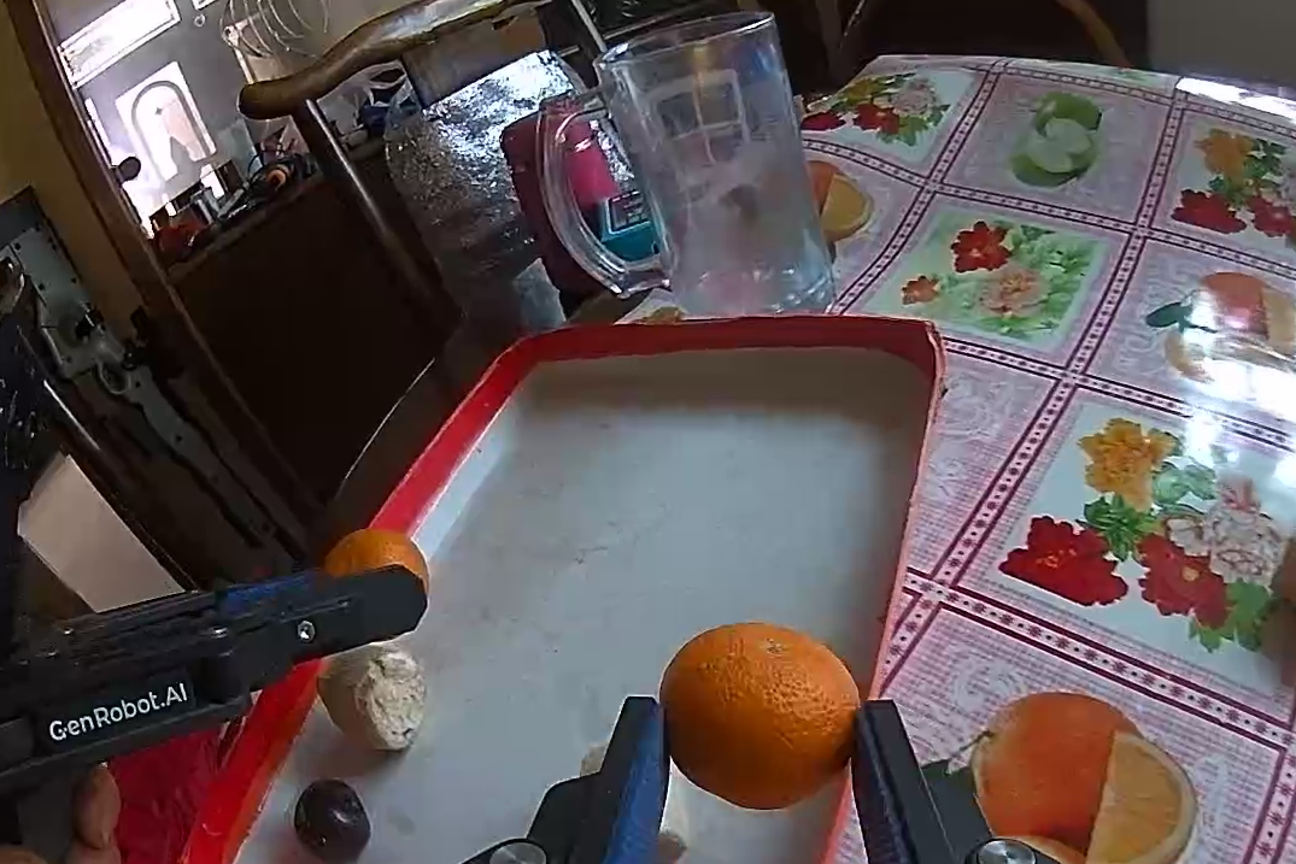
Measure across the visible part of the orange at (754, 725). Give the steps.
True size ≈ 3.1 cm
Opposite edges: (740, 805), (772, 626)
Size in the image = √((772 − 740)² + (805 − 626)²) = 182 px
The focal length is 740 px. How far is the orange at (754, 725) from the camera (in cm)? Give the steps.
Depth = focal length × true size / size in the image = 740 × 3.1 / 182 = 12.6 cm
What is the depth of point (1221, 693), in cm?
17.8
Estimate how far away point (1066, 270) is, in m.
0.326
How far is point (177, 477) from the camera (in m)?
0.926
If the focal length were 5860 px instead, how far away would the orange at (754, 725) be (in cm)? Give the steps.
Depth = focal length × true size / size in the image = 5860 × 3.1 / 182 = 99.8 cm
